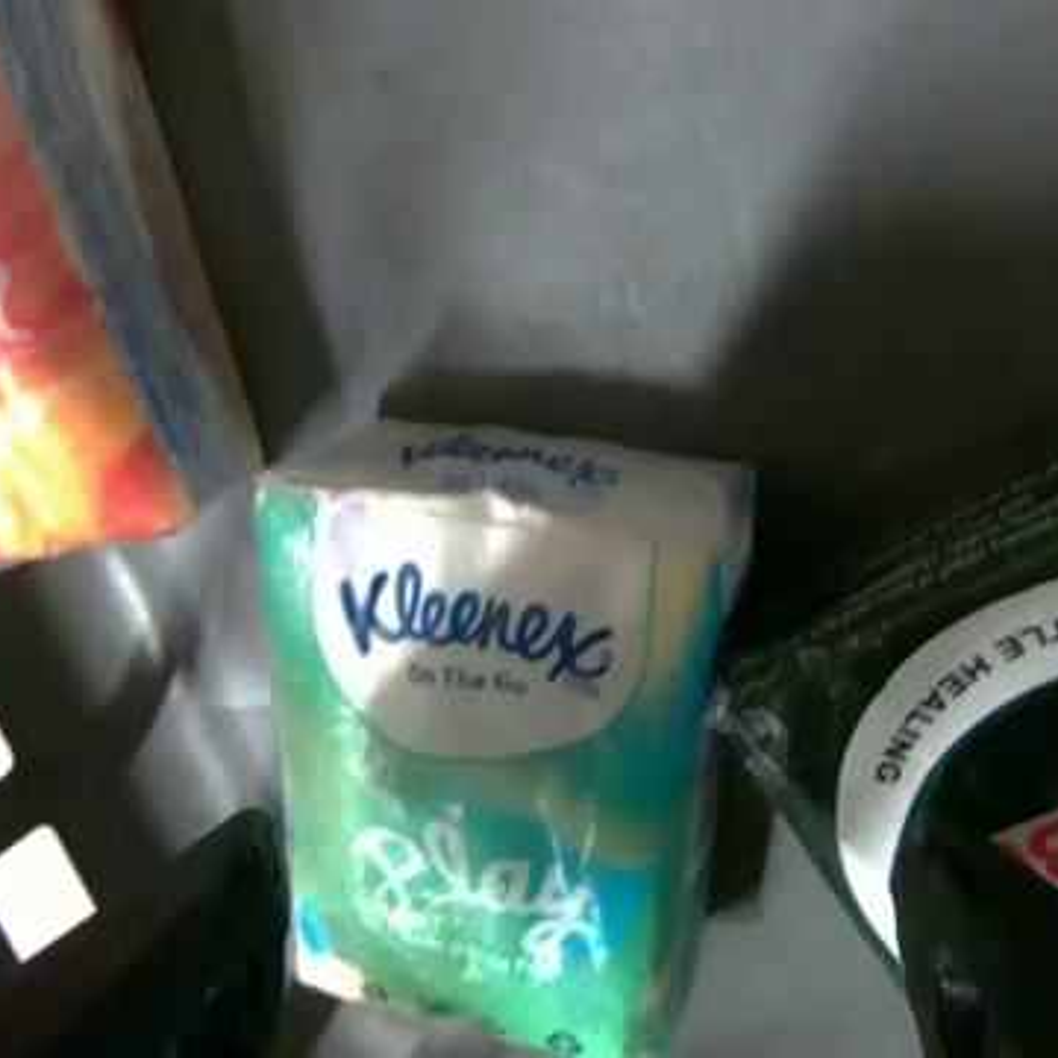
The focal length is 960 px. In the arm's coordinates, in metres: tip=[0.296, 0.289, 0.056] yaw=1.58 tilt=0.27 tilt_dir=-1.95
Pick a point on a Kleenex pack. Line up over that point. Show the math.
Kleenex pack: pixel (504, 692)
Going straight down, the gripper lands at: (584, 838)
Offset right in the picture: about -0.008 m
Offset up in the picture: about 0.016 m
Picture right, in the arm's axes = (cos(yaw), sin(yaw)) = (cos(1.58), sin(1.58)) = (-0.009, 1.000)
Picture up, in the arm's axes = (-sin(yaw), cos(yaw)) = (-1.000, -0.009)
Move = offset right * picture right + offset up * picture up = -0.008 * (-0.009, 1.000) + 0.016 * (-1.000, -0.009) = (-0.016, -0.008) m
New position = tip + move = (0.296, 0.289) + (-0.016, -0.008) = (0.280, 0.281) m
Distance to move = sqrt((-0.016)^2 + (-0.008)^2) = 0.018 m
Lined up to begin with (within 0.02 m)? 0.018 < 0.02, so yes
